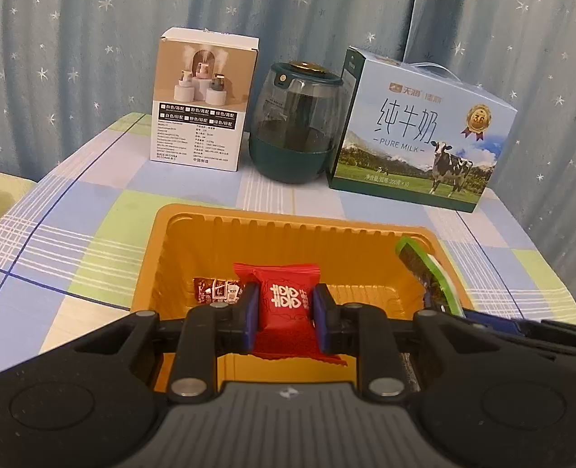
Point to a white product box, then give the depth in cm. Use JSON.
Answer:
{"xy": [202, 102], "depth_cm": 42.5}

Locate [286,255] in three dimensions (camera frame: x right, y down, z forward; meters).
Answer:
(-0.002, 0.020, 0.320)

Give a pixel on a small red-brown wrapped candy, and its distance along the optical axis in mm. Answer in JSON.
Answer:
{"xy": [218, 290], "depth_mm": 289}

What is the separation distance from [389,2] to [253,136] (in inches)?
13.33

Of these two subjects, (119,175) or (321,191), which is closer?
(119,175)

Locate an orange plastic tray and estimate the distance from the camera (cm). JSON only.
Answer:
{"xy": [297, 220], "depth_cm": 30.9}

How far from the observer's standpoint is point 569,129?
0.611 m

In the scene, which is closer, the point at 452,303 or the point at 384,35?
the point at 452,303

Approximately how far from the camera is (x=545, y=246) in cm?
94.2

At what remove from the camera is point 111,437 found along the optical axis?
0.044 meters

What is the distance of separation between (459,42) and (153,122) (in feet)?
1.869

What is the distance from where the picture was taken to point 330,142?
470 millimetres

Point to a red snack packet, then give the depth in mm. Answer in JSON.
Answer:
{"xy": [286, 298], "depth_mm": 148}

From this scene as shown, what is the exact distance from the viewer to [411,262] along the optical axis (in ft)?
0.696

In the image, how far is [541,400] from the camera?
0.155ft

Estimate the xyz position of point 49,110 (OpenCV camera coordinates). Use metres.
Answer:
(-0.574, -0.283, 0.620)

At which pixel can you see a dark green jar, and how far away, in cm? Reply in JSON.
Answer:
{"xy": [297, 126], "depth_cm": 43.6}

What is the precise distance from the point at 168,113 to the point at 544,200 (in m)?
1.029

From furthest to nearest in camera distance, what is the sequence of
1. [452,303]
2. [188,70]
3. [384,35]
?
[384,35], [188,70], [452,303]

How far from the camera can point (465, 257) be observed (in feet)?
1.438

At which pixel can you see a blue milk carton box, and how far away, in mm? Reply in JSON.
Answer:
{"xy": [423, 129], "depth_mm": 454}

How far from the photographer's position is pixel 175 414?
0.053 metres

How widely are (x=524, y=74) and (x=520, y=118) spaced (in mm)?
112
